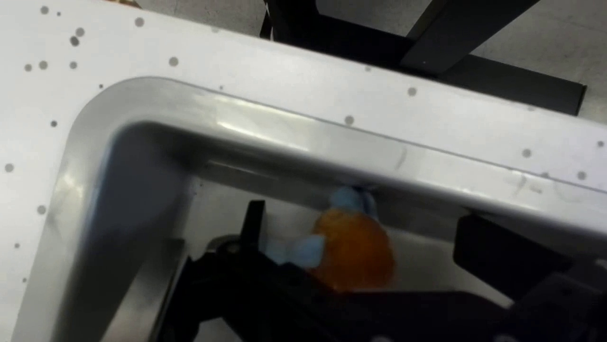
Which is the far one, the spot at (205, 106) or the toy located at (356, 252)? Answer: toy located at (356, 252)
I want to know how far the spot at (29, 146) is from the camera. Measure in cm. No need to be exact. Just the number. Answer: 12
How far away does the spot at (425, 110) sit from the point where this was shot? Measure in cm. No need to be exact. Just the number. Answer: 11
depth of the spot at (48, 179)
Measure in cm. No need to be exact. Just the number. Answer: 12
Estimate depth: the spot at (308, 70). Measure in cm. No need to be exact. Just the number. Answer: 11
How far into the scene is the spot at (185, 145), counting from the camera? Measure in cm. No need to be exact. Just the number. Answer: 15
Calculate the distance from the toy located at (356, 252) to the spot at (205, 106). Measure in cm. No need to be exact. Just the number. Answer: 8
